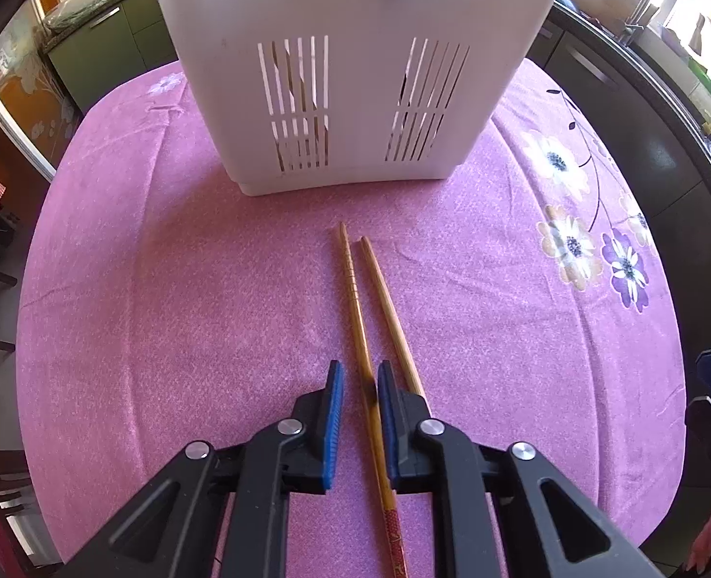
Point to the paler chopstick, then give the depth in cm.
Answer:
[386,310], 14.0 cm

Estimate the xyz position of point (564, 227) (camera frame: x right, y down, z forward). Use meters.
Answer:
(0.147, -0.045, 0.169)

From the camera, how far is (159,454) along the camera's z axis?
0.363 feet

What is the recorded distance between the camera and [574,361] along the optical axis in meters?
0.14

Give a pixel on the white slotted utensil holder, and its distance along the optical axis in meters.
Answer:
(356, 77), 0.092 meters

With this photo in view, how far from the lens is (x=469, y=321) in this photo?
0.472 feet

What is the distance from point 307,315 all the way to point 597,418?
0.624 ft

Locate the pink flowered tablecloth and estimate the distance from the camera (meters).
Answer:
(167,295), 0.137 meters

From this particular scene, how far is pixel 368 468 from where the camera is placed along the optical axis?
119mm

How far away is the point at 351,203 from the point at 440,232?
5.2cm

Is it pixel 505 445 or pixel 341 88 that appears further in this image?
pixel 505 445

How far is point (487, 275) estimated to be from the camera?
0.501ft

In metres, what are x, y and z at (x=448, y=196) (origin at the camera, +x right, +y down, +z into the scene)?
(0.056, -0.056, 0.168)

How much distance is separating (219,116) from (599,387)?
0.25 metres

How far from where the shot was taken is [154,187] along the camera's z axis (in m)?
0.16

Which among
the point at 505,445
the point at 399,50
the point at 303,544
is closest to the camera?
the point at 399,50

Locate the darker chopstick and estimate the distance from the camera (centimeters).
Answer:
[361,348], 13.4 centimeters

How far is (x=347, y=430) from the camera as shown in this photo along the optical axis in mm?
124

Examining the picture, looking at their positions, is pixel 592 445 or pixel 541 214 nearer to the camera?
pixel 592 445

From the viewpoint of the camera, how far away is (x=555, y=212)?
17.3cm

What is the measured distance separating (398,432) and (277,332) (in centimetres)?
8.1
